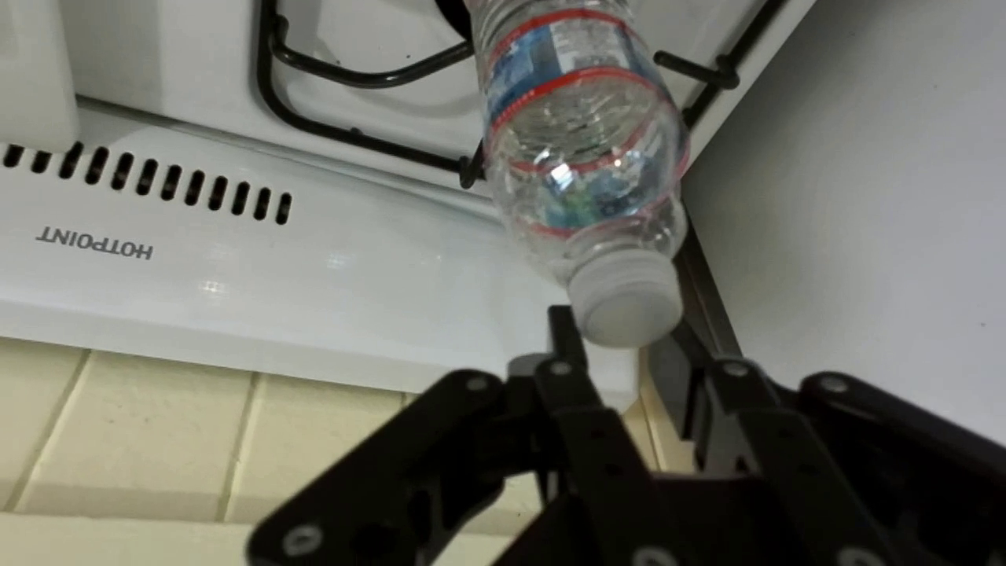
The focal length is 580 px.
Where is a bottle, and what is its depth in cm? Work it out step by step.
Pixel: (585, 117)
Opposite edges: (486, 179), (687, 161)
Size in pixels = sqrt((687 - 486)^2 + (179 - 161)^2) = 202 px
Real size ≈ 5.9 cm
Distance from the camera = focal length * real size / size in pixels = 580 * 5.9 / 202 = 16.9 cm
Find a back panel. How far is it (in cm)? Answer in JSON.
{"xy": [313, 259], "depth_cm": 30.6}
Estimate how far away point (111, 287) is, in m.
0.267
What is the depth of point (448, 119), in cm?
32.6
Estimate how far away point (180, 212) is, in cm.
28.8
